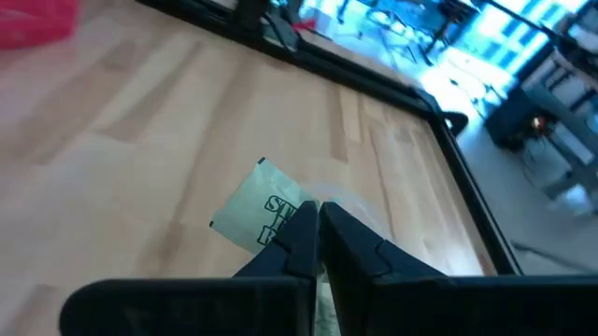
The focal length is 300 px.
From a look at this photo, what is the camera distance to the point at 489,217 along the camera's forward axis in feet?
1.256

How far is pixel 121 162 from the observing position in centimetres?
25.1

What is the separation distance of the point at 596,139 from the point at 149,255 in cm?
350.5

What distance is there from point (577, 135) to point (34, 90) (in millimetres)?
3586

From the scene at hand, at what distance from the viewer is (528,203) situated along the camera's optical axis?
2456 millimetres

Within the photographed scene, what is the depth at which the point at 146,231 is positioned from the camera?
0.722ft

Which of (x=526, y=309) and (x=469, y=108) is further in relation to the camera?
(x=469, y=108)

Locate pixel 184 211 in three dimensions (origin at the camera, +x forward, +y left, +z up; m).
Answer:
(0.243, 0.090, -0.036)

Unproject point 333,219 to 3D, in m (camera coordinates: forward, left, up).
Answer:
(0.090, -0.011, -0.016)

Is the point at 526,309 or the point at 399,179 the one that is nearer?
the point at 526,309

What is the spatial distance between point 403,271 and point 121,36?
0.431m

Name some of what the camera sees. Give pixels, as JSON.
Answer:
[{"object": "wrapper", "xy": [283, 217]}]

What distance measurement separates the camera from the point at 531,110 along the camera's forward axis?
2828 millimetres

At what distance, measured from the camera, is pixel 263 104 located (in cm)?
39.1

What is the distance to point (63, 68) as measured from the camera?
298mm

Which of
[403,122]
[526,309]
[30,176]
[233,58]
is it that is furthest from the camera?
[403,122]

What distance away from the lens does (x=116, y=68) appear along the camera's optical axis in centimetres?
32.8

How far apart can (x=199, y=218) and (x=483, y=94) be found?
4.198 m
